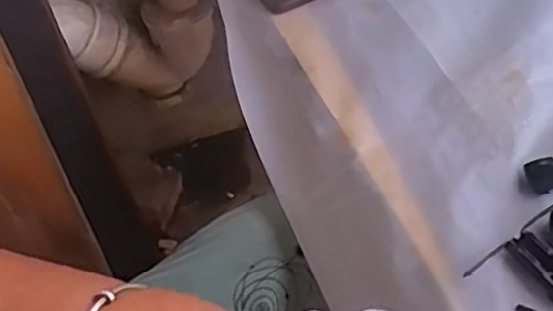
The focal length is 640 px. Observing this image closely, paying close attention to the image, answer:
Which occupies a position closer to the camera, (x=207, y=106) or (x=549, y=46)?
(x=549, y=46)

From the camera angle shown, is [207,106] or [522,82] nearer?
[522,82]

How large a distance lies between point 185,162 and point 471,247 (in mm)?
717

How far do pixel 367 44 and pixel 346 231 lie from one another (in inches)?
6.36

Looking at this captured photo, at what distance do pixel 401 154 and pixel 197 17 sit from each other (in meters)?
0.416

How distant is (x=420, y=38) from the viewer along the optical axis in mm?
494

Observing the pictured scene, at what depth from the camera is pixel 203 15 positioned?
2.518 ft

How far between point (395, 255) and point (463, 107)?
12.7cm

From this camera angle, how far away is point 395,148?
0.432 metres

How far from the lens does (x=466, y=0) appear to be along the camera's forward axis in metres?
0.514

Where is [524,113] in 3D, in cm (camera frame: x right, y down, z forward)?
(17.2, -2.9, 42.8)

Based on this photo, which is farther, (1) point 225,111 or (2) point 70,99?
(1) point 225,111

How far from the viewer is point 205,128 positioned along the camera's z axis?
102.0 cm

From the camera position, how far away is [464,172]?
40.4 cm

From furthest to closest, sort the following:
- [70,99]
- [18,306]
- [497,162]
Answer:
[70,99], [497,162], [18,306]

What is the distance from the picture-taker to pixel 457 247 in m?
0.374

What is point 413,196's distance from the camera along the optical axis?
40.3cm

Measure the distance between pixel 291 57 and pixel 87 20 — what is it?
0.325m

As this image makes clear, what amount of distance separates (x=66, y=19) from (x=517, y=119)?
502mm

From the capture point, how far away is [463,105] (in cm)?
44.8

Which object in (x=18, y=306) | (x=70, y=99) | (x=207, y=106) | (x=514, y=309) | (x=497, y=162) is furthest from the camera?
(x=207, y=106)

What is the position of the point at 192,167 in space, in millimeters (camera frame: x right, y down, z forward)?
(-131, 17, 1039)

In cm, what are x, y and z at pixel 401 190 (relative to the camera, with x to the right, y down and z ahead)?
(8.1, 2.2, 40.9)
